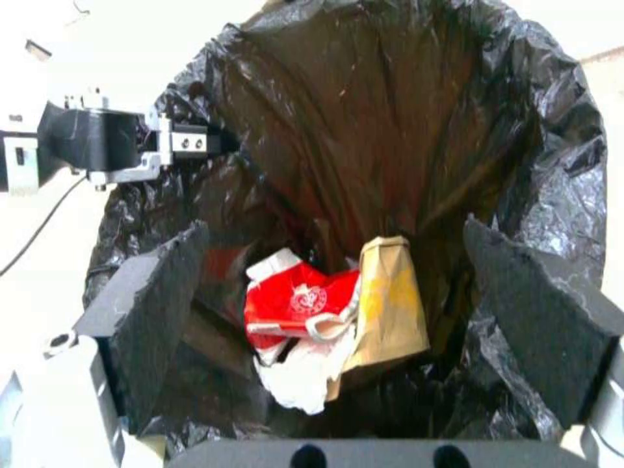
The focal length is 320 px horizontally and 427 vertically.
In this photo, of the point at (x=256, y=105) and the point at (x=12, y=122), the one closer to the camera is the point at (x=12, y=122).
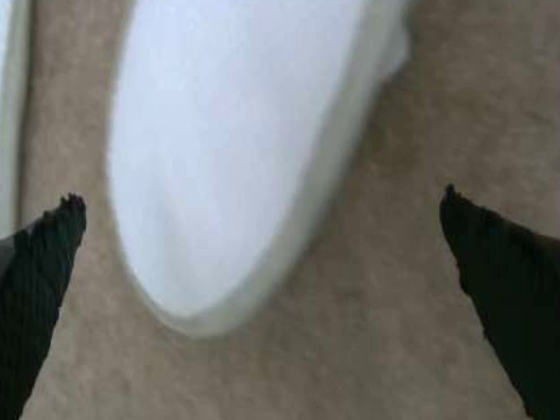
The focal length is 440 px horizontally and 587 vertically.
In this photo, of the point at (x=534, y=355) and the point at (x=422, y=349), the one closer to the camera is the point at (x=534, y=355).
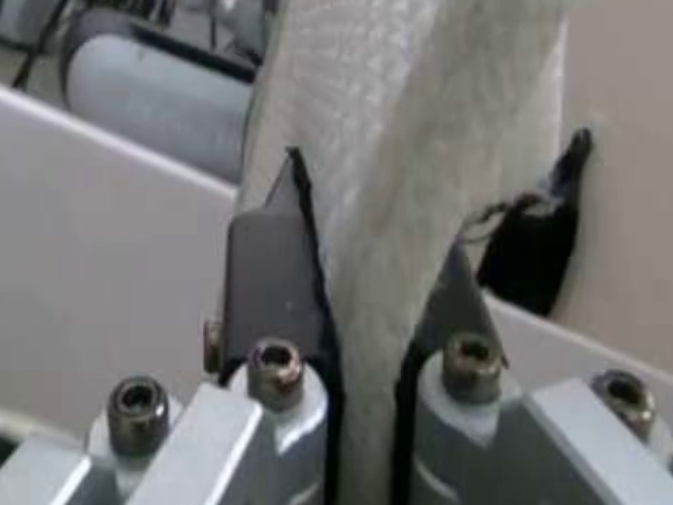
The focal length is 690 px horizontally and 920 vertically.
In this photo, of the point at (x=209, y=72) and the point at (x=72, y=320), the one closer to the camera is the point at (x=72, y=320).
